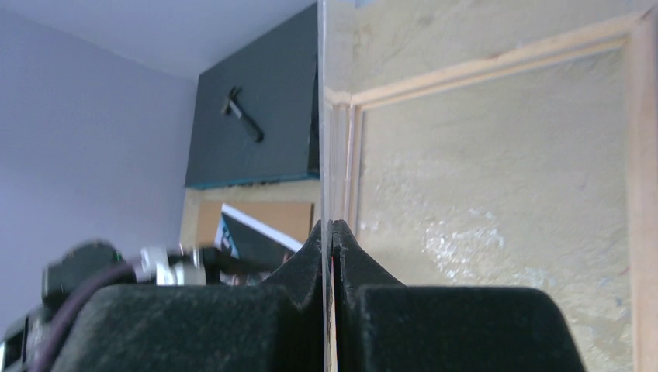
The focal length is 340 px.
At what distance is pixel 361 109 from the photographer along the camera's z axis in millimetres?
500

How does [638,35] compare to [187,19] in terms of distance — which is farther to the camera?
[187,19]

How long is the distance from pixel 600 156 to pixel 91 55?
1004 millimetres

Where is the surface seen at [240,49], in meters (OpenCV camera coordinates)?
(-0.212, -0.318, 0.747)

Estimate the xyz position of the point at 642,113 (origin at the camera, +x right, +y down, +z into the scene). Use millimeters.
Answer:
(258, -66, 280)

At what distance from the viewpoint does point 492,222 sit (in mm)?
353

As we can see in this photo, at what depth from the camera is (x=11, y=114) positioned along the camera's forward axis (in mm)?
696

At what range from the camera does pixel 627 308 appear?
27.1 cm

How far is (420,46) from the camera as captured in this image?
0.445 metres

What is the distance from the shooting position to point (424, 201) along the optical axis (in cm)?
41.1

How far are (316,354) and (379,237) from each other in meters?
0.392

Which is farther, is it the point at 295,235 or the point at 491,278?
the point at 295,235

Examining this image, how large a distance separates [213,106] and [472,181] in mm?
594

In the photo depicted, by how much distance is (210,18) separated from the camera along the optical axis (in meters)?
0.647

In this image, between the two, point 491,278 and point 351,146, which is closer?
point 491,278

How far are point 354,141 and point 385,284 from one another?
43.4 centimetres

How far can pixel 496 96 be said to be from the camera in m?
0.367
